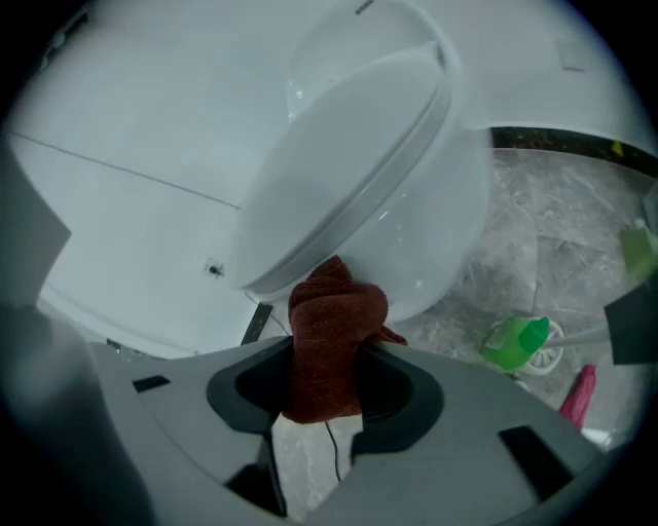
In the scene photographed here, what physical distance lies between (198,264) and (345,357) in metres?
0.848

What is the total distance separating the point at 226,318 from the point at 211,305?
0.118m

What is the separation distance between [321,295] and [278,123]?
1056 millimetres

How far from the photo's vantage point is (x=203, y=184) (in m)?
0.576

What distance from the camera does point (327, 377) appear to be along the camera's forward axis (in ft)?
0.271

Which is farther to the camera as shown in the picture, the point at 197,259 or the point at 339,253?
the point at 197,259

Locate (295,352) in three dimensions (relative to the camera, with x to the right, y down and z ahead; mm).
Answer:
(-21, 59, 92)

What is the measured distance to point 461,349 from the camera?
272 mm

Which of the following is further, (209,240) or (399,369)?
(209,240)

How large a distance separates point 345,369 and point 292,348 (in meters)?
0.037

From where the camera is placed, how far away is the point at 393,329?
16.07 inches

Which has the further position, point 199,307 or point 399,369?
point 199,307

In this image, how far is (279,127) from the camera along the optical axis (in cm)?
70.9

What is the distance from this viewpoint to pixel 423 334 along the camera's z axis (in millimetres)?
348

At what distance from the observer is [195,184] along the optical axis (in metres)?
0.556

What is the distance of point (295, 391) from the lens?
81 mm

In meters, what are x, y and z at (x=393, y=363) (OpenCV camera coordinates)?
(0.033, 0.050, 0.066)
